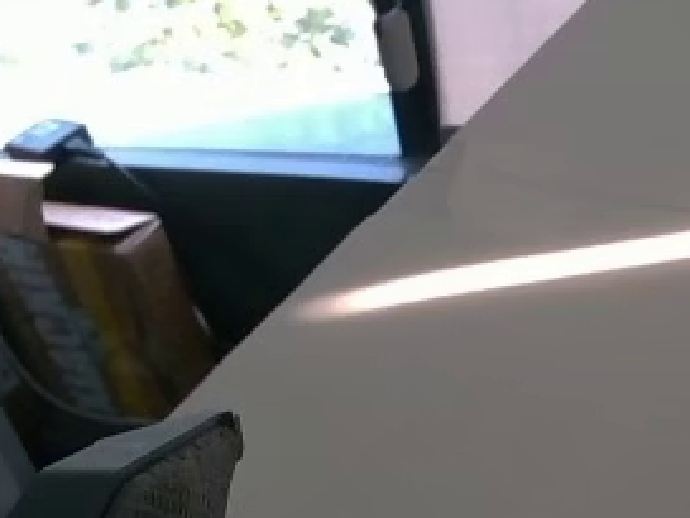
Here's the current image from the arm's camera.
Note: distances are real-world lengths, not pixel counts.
> I'm wondering how far pixel x=504, y=269 is from pixel x=218, y=456. Reply in plain English.
0.247 m
> Given pixel x=413, y=77 and pixel x=602, y=160, return the one closer to the camera. Reply in plain English.
The closer one is pixel x=602, y=160.
> Estimate the real-world distance between pixel x=534, y=165 and pixel x=602, y=160. Reply in plain English.
Around 0.026 m, point to point.
> In three-dimensional space, how far apart are pixel x=413, y=77 and pixel x=504, y=281? Reply in plain English.
Approximately 0.767 m.
> Less than 0.1 m from the camera: is that where pixel x=650, y=193 is?
No.
